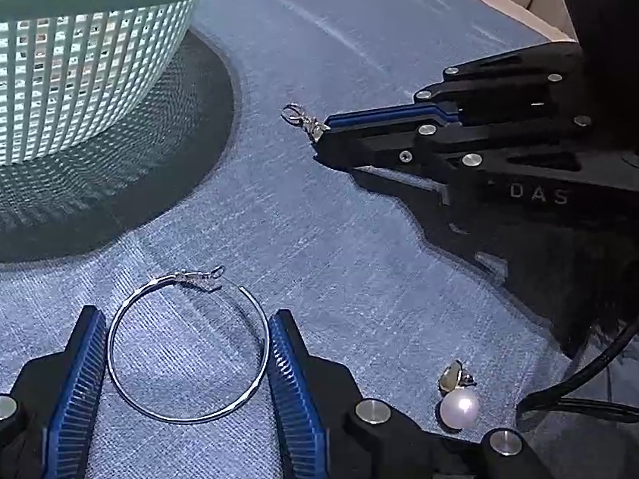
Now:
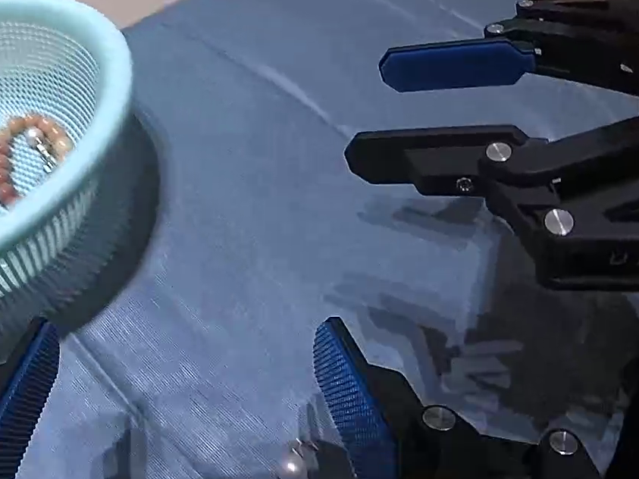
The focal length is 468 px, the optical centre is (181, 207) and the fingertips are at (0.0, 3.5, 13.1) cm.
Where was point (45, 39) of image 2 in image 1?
out of view
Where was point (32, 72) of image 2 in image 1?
out of view
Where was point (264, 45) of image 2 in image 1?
[319, 5]
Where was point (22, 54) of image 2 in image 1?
out of view
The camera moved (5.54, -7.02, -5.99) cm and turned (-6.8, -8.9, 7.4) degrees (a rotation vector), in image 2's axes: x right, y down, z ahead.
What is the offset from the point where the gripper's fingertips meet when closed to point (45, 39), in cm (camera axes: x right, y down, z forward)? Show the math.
Same point in image 1: out of view, so can't triangulate
Depth ≈ 25.5 cm
Right of the camera ≈ -8.0 cm
Down from the camera ≈ -9.9 cm
From the fingertips = (right, down, depth) - fingertips = (-8.0, -9.9, 25.5) - (0.0, 3.5, 13.1) = (-8.0, -13.4, 12.4) cm
Between the fingers? no
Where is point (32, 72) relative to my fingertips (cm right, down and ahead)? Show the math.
Same point in image 1: out of view, so can't triangulate
Depth ≈ 27.7 cm
Right of the camera ≈ -9.5 cm
Down from the camera ≈ -8.5 cm
From the fingertips = (right, down, depth) - fingertips = (-9.5, -8.5, 27.7) - (0.0, 3.5, 13.1) = (-9.5, -12.0, 14.6) cm
Between the fingers? no
